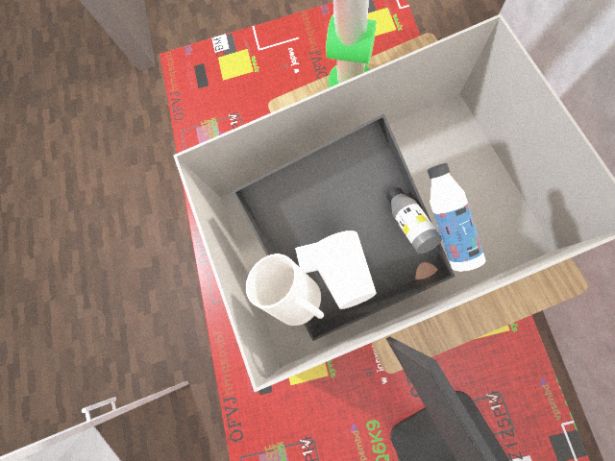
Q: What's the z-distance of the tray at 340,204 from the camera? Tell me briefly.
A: The camera is 65 cm from the tray at 340,204.
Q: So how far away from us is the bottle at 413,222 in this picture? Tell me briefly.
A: 58 cm.
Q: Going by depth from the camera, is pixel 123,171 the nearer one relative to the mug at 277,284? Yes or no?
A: no
